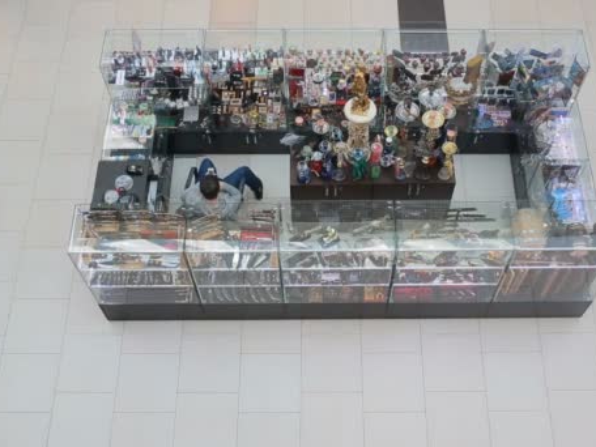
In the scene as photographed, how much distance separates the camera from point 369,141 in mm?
6968

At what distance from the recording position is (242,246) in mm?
5882

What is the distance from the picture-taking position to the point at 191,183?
7.17m

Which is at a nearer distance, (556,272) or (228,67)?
(556,272)

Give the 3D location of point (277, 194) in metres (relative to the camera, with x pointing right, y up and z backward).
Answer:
(-0.22, 0.31, -7.46)

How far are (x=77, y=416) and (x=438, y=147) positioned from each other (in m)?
4.19

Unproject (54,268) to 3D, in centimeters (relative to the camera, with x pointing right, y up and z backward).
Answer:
(-243, -45, -705)

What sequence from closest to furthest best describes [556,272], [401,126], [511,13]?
[556,272] < [401,126] < [511,13]

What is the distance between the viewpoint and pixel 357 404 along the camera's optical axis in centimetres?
626

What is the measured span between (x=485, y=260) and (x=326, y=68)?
2803 mm

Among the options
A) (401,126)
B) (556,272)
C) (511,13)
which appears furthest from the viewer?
(511,13)

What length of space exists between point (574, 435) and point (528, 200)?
7.58ft

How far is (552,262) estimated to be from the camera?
19.3 feet

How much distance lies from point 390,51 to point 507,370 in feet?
11.9

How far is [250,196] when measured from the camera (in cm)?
744

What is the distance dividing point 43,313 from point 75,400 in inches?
38.0

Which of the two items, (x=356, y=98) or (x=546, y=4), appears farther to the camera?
(x=546, y=4)

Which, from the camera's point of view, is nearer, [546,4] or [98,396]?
[98,396]

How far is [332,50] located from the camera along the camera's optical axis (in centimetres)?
759

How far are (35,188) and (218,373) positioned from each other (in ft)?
9.51

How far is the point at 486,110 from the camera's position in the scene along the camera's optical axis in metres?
7.35

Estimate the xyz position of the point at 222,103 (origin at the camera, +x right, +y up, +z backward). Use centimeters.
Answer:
(-80, 128, -746)

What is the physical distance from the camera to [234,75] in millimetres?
7433
